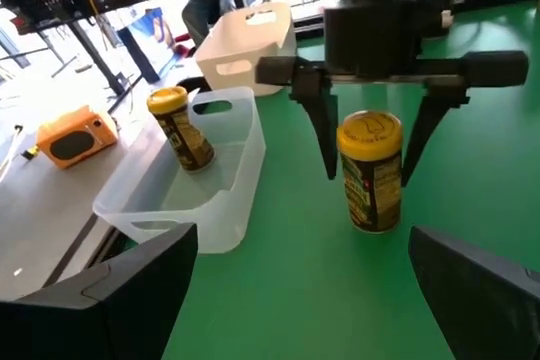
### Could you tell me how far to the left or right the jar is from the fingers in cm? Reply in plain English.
Maybe 6.2 cm to the right.

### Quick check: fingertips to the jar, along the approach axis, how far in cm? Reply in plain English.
Estimated 13.8 cm.

